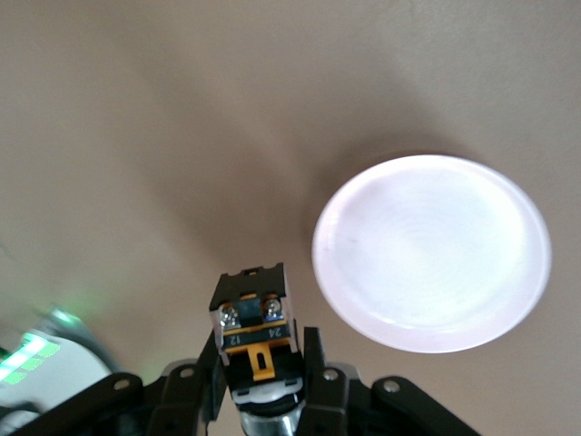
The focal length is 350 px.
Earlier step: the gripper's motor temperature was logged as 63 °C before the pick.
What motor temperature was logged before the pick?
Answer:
63 °C
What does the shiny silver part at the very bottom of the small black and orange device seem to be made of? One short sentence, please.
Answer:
It seems to be made of metal.
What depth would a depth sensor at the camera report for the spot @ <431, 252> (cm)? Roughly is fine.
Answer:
about 30 cm
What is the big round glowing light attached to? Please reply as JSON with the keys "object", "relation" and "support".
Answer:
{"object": "round light", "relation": "on", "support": "ceiling"}
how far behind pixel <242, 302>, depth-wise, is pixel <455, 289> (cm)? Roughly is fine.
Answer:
about 18 cm
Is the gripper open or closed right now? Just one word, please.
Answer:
Closed
